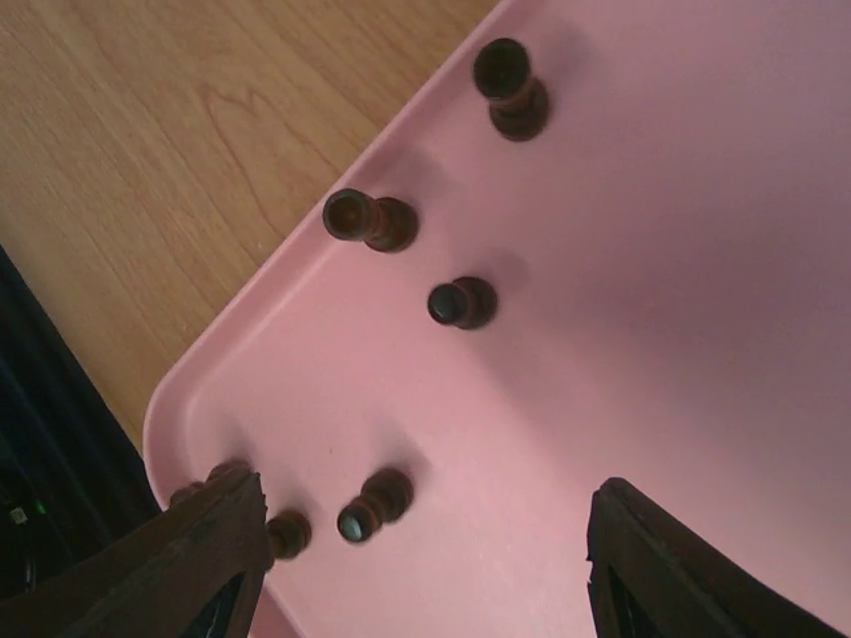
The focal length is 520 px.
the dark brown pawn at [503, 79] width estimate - 12 mm
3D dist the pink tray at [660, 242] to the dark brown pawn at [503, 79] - 58 mm
